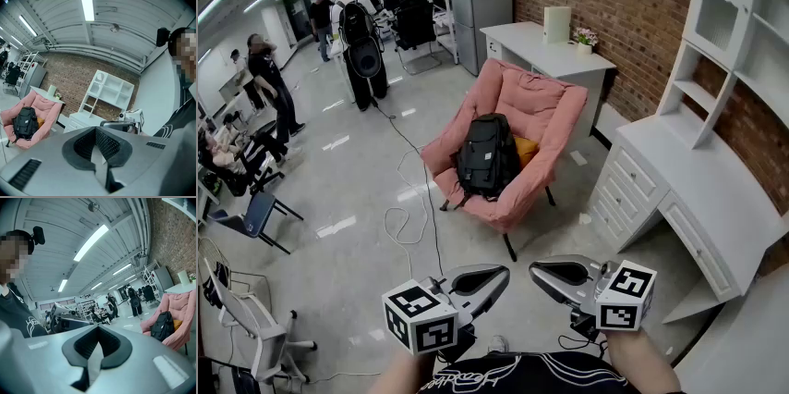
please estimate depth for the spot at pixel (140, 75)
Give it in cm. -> 163 cm
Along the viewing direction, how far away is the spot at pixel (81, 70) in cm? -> 173 cm
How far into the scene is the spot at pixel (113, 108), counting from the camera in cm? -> 154 cm
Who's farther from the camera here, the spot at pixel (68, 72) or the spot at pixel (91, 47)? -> the spot at pixel (68, 72)
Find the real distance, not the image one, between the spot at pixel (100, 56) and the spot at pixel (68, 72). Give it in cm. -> 119 cm
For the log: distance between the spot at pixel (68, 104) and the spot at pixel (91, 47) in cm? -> 183 cm
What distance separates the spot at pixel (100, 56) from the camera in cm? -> 160 cm
